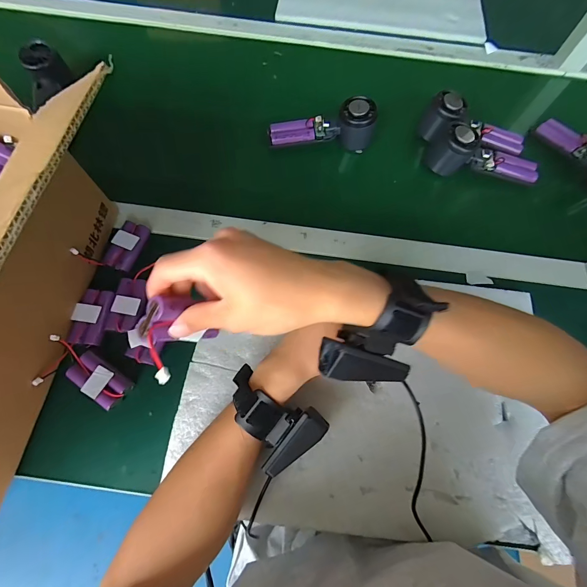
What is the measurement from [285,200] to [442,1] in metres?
0.505

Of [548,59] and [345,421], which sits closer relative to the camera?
[345,421]

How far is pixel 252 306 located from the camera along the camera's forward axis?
198 mm

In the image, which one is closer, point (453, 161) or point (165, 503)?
point (165, 503)

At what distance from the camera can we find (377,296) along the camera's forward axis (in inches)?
8.08

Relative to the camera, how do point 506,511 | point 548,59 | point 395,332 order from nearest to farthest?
point 395,332, point 506,511, point 548,59

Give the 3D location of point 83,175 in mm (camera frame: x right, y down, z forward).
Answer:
(-243, -137, 358)

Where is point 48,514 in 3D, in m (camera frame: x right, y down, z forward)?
(-0.695, 0.627, 0.876)

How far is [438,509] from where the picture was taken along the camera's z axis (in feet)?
0.994

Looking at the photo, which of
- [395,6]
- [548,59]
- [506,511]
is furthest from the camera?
[395,6]

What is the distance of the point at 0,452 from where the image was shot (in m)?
0.290

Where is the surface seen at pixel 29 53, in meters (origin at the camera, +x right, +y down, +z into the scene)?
(-0.396, -0.361, 0.464)

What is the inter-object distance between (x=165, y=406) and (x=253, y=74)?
0.598 meters

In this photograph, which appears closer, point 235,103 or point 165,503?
point 165,503

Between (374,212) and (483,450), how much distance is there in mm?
433

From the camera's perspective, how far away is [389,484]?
12.30 inches

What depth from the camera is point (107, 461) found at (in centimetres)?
32.5

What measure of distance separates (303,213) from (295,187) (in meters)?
0.054

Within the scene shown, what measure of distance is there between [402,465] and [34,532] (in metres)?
1.100

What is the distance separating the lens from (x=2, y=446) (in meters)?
0.292

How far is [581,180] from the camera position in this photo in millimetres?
482

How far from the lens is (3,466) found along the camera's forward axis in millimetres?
295

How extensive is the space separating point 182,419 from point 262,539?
213 millimetres
